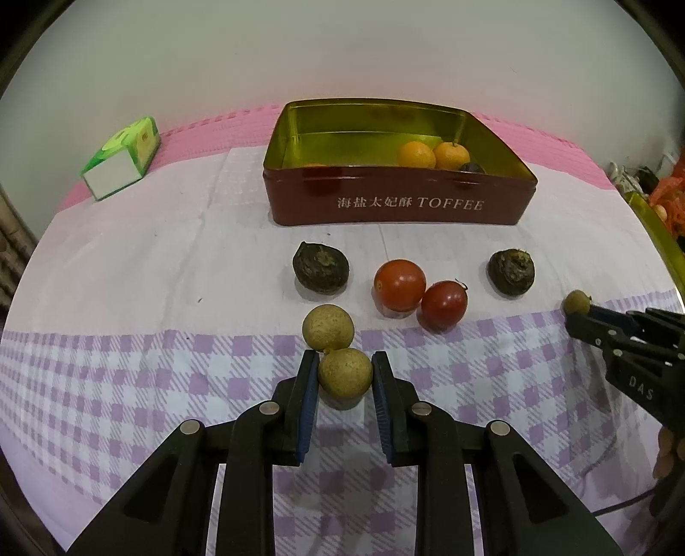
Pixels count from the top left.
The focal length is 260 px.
From the camera's point of view, which is nearer: the tan longan at x=345, y=372 or the point at x=190, y=190? Answer: the tan longan at x=345, y=372
The point at x=389, y=202 — depth, in mm? A rough figure will do. Answer: 185 mm
Tell me the distance from the camera to the point at x=154, y=206. (Unit: mm) A rough figure will do. Answer: 221 mm
Camera-wise, the red TOFFEE tin at x=398, y=205 or the point at x=431, y=152, which is closer? Answer: the red TOFFEE tin at x=398, y=205
Please tell me the depth of the point at x=174, y=393 as seen from the camera. (Unit: mm) A rough figure will do. Answer: 118 mm
Distance of the point at x=165, y=403 from the lens, in mm? A rough figure will do. Answer: 114 mm
